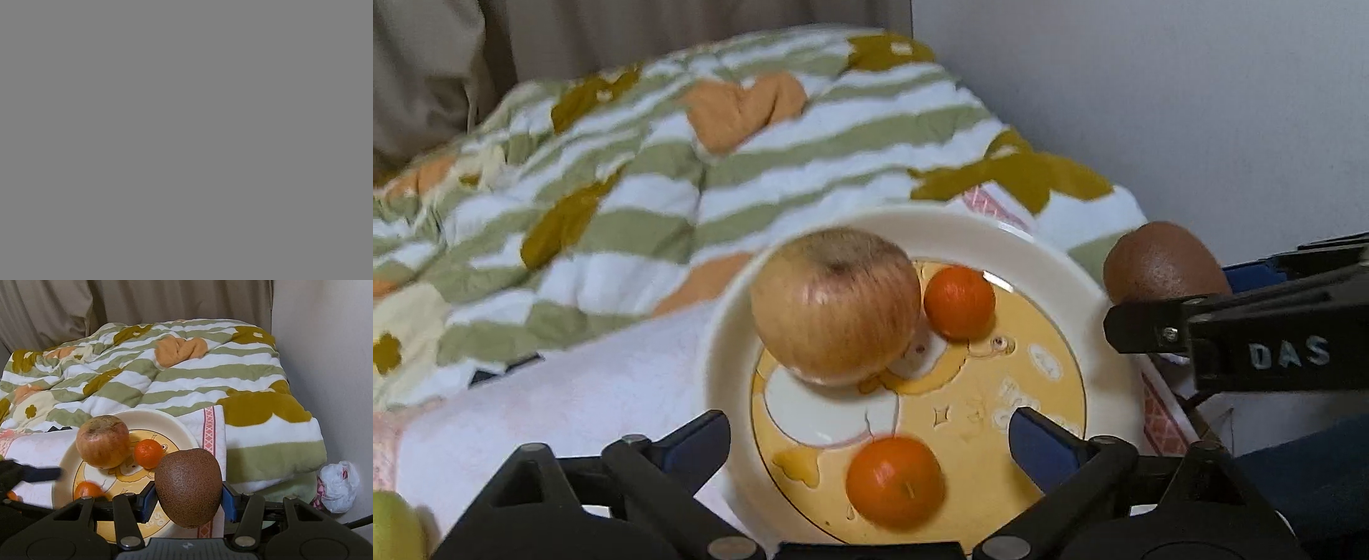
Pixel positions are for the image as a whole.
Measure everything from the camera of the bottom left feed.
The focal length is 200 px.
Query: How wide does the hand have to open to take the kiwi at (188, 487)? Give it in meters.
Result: My estimate is 0.043 meters.
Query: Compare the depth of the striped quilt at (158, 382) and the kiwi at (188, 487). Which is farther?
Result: That's the striped quilt.
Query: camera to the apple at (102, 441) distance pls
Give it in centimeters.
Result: 21.0 centimeters from the camera.
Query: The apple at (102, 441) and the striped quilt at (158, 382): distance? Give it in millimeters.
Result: Approximately 523 millimeters.
